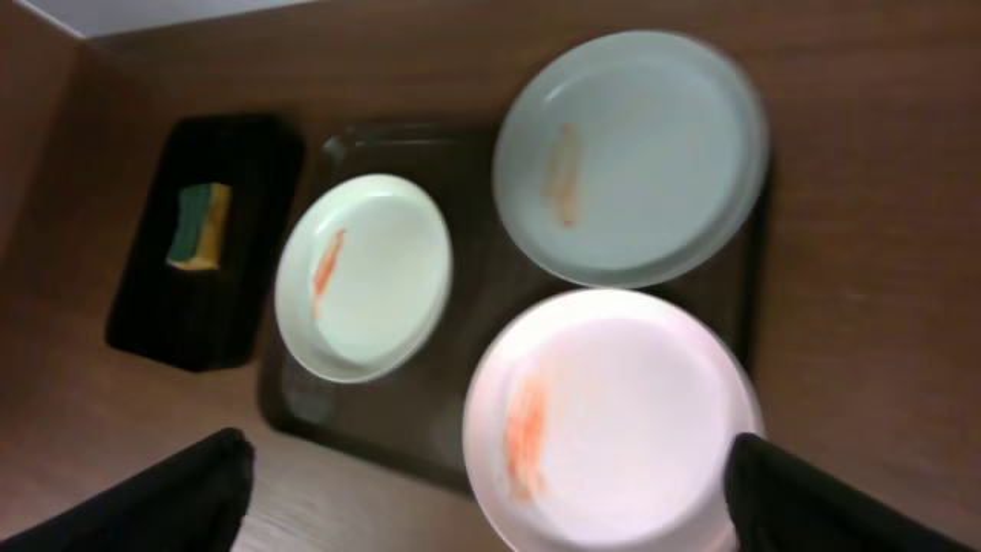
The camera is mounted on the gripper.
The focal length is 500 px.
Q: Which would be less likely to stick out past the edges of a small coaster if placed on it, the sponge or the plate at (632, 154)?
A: The sponge
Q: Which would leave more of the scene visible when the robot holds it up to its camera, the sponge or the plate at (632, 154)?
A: The sponge
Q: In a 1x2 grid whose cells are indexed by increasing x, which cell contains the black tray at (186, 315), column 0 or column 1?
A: Column 0
